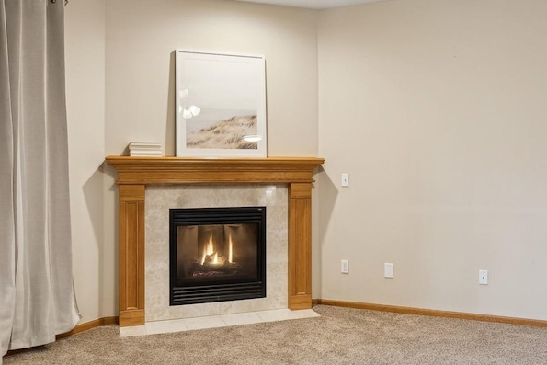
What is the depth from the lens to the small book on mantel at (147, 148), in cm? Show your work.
Edge pixels: (127, 148), (162, 149)
Physical size across the line of sight ≈ 27.0 cm
Size in pixels = √((162 − 127)² + (149 − 148)²) = 35 px
Focal length ≈ 610 px
Depth = focal length × physical size / size in pixels = 610 × 27.0 / 35 = 470.6 cm
